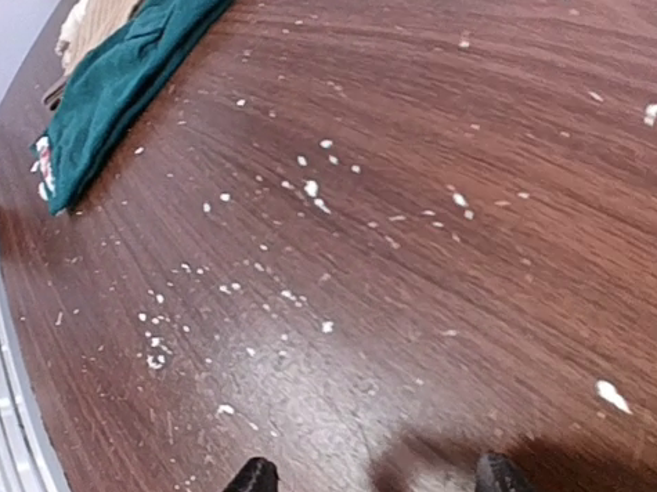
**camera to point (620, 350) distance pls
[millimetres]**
approximately 85 millimetres

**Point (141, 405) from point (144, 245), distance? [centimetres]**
approximately 6.7 centimetres

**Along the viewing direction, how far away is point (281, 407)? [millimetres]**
approximately 130 millimetres

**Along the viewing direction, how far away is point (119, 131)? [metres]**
approximately 0.234 metres

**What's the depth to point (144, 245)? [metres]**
approximately 0.193 metres

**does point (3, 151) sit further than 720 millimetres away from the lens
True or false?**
false

